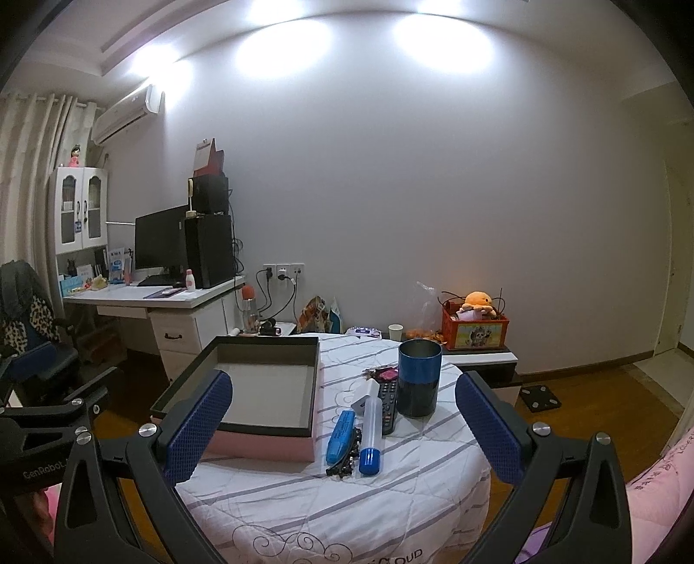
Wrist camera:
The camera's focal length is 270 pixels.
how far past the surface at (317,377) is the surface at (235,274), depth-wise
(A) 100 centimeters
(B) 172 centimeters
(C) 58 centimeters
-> A
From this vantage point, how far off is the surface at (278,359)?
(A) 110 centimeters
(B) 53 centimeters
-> B
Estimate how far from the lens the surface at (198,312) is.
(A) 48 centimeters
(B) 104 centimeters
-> B
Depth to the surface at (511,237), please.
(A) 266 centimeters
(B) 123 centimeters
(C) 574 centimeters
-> B
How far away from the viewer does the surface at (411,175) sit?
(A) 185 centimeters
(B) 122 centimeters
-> B
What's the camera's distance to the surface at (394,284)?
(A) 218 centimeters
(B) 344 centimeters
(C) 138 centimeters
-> C
